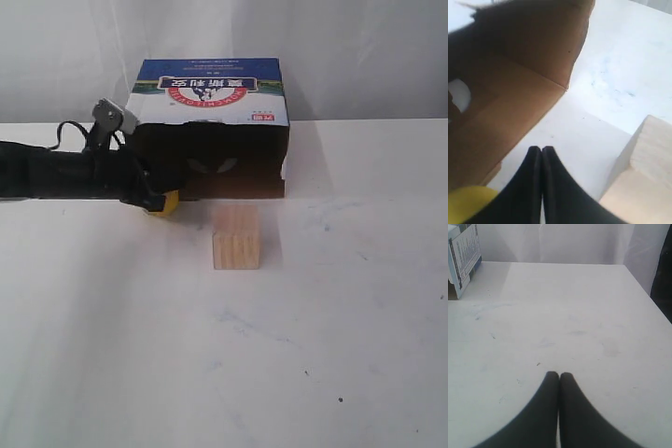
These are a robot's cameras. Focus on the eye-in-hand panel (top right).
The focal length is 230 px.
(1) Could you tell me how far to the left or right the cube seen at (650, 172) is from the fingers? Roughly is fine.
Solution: Right by 7 cm
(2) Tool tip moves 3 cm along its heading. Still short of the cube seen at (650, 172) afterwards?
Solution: Nope
